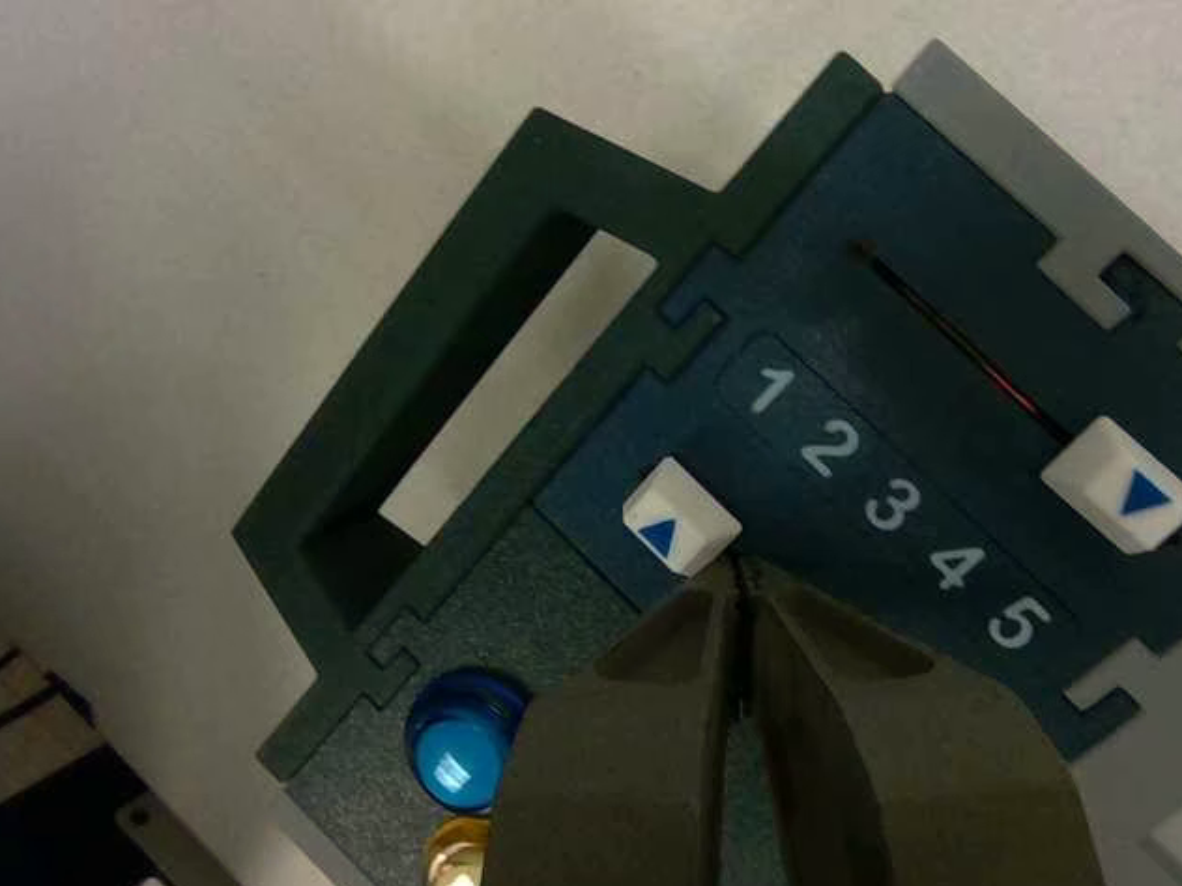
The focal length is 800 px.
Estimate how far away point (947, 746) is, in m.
0.073
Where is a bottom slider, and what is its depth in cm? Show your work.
Location: (681, 518)
Edges: (648, 549), (708, 490)
Span in the image = sqrt((708 - 648)**2 + (549 - 490)**2) = 84 px
Real span ~ 1.5 cm
Distance = focal length * real span / span in the image = 800 * 1.5 / 84 = 14.3 cm
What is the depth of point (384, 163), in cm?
24.5
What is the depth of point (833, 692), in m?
0.084
